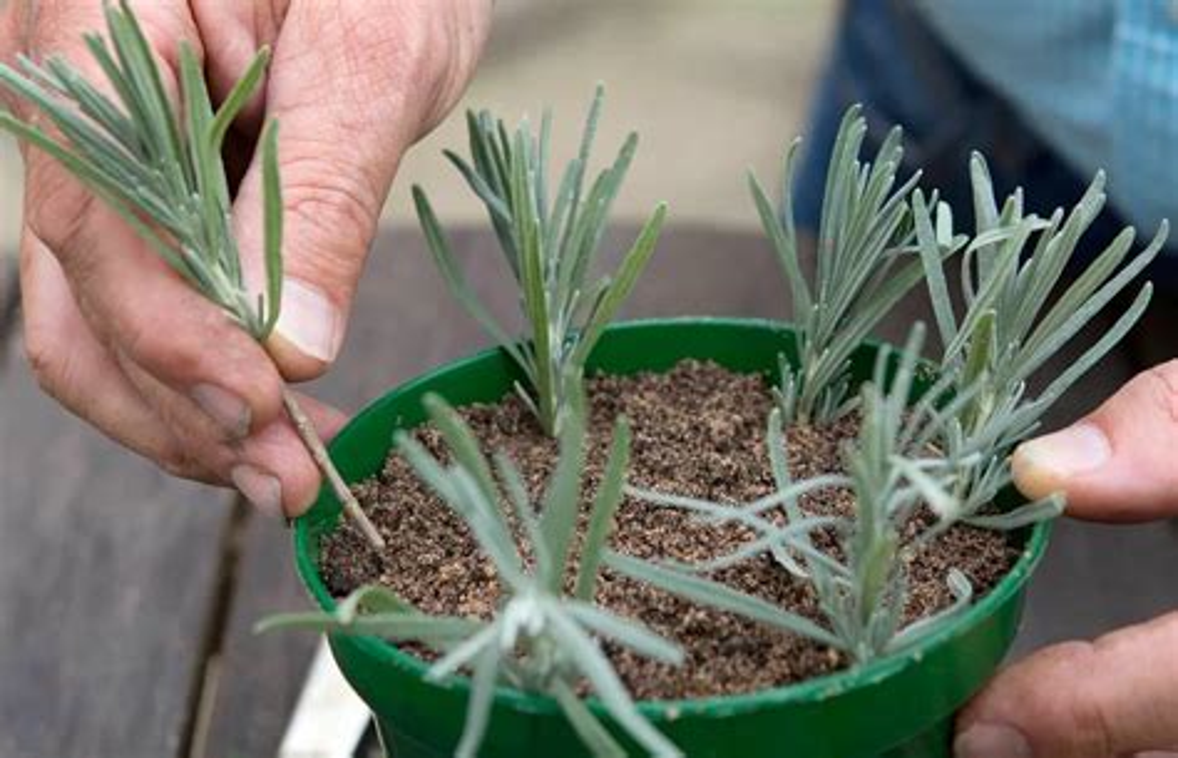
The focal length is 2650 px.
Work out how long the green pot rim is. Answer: ~0.125 meters
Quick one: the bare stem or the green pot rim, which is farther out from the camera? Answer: the bare stem
